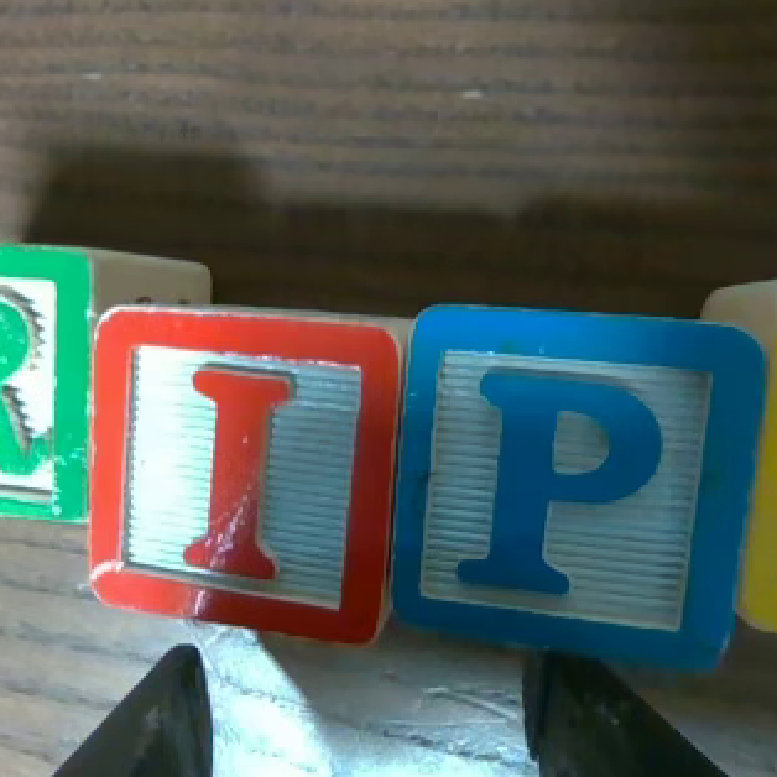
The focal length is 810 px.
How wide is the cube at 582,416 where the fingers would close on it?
0.029 meters.
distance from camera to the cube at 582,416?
0.068 meters.
